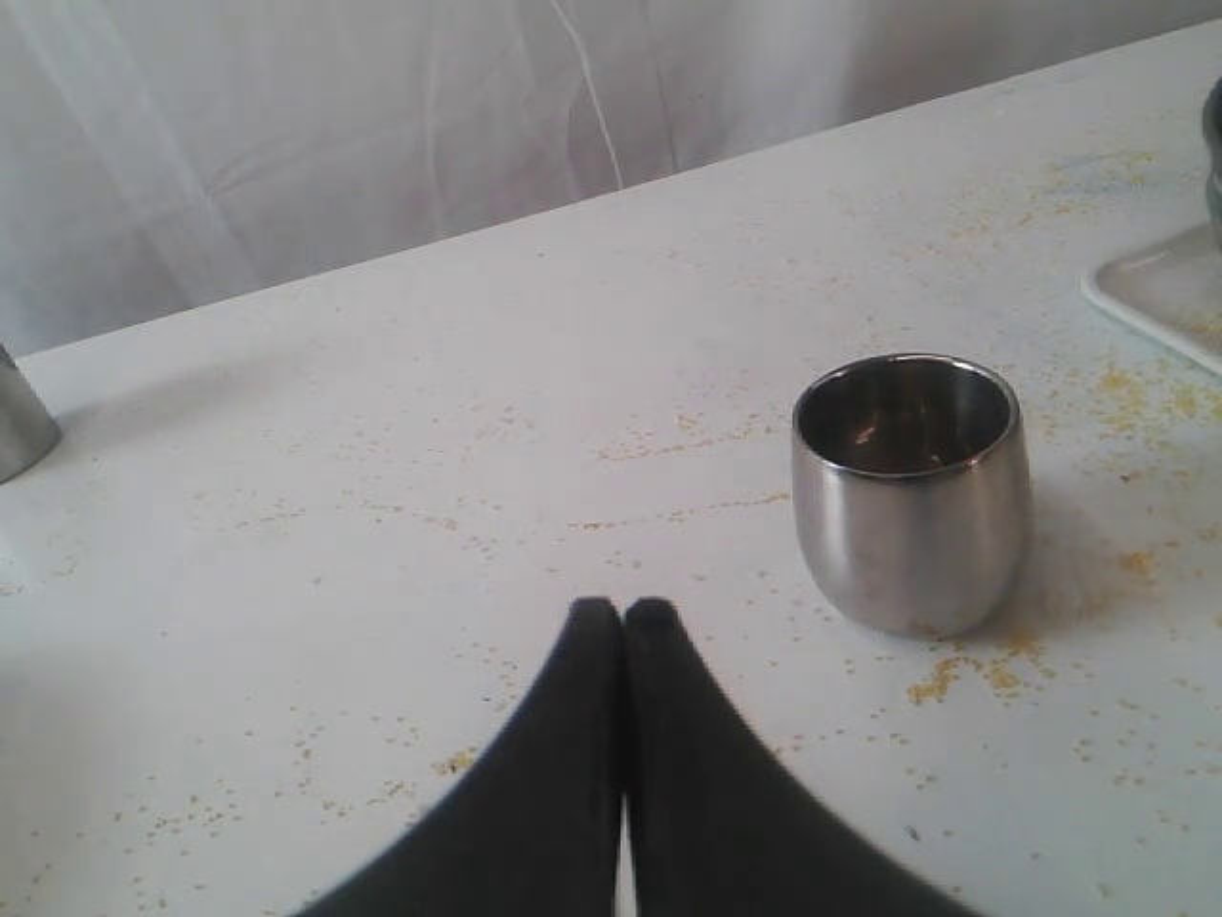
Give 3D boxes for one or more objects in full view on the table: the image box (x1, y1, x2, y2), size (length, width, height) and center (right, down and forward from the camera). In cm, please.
- stainless steel cup: [792, 353, 1033, 638], [6.8, 6.3, 7.4], [9.9, 1.6, 31.2] cm

